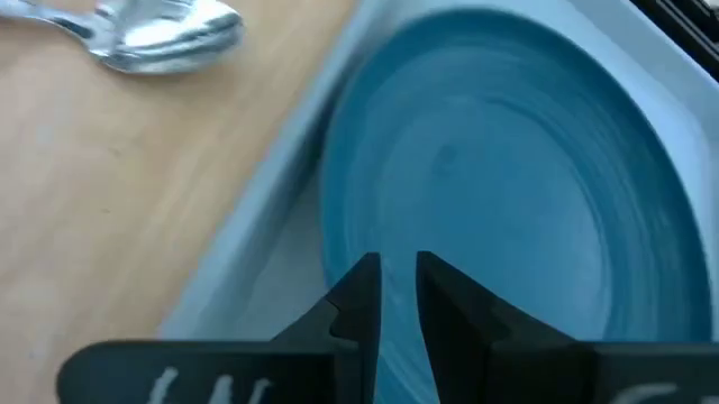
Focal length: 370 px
gripper-frame vertical shift to the spoon: 67 mm up
the spoon left/right of gripper: Left
forward gap from the jaw tips along the approach axis to the spoon: 57 mm
